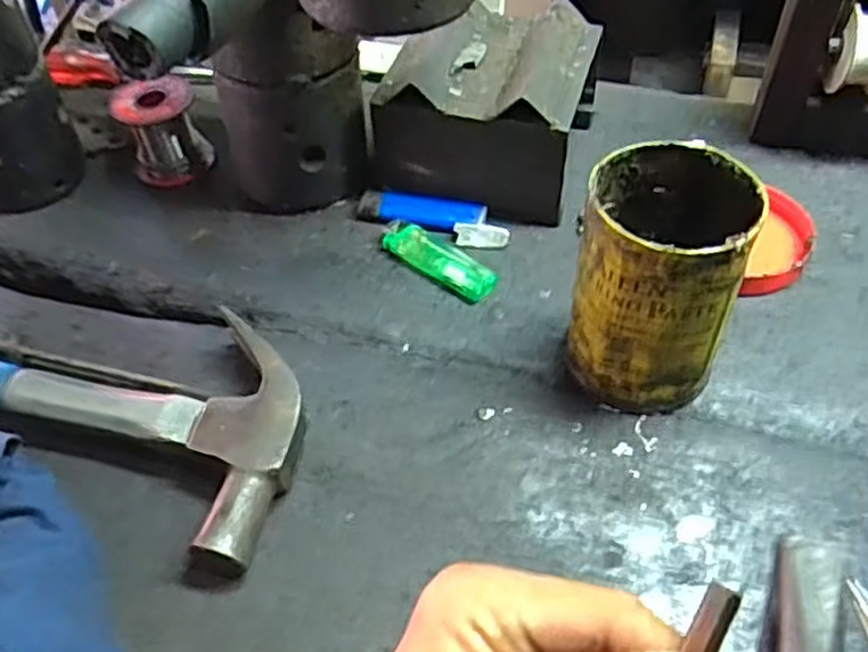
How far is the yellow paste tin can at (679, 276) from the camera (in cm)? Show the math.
Opposite edges: (700, 140), (604, 403)
Real size ≈ 13.5 cm
Size in pixels = √((700 − 604)² + (403 − 140)²) = 280 px
Focal length ≈ 800 px
Depth = focal length × real size ÷ size in pixels = 800 × 13.5 ÷ 280 = 38.6 cm
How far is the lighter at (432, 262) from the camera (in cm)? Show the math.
Opposite edges: (387, 229), (491, 291)
Real size ≈ 7.2 cm
Size in pixels = √((491 − 387)² + (291 − 229)²) = 121 px
Depth = focal length × real size ÷ size in pixels = 800 × 7.2 ÷ 121 = 47.6 cm
